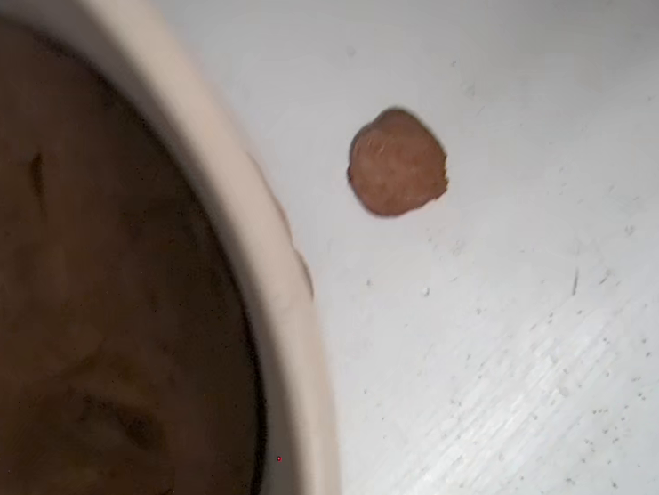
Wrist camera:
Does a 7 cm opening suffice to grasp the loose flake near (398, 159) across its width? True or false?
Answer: true
